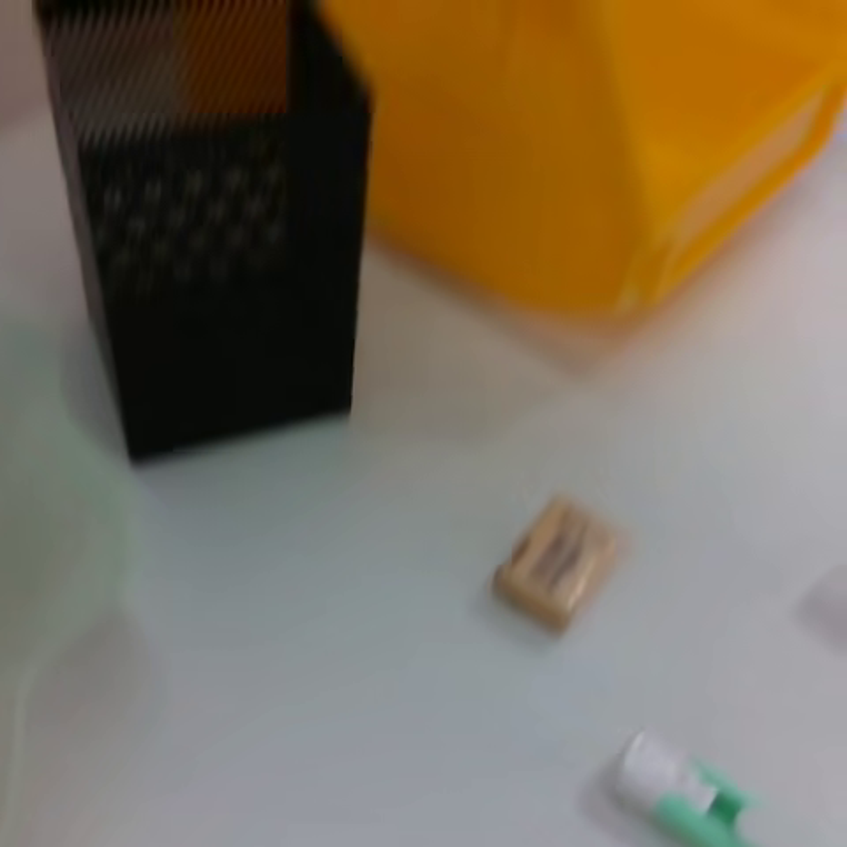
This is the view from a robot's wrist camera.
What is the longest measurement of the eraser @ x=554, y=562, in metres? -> 0.034
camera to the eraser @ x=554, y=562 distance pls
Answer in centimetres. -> 28.4
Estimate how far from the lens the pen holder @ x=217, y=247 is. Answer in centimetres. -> 27.0
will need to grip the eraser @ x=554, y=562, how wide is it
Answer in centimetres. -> 2.3
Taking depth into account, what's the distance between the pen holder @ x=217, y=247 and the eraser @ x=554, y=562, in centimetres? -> 12.0
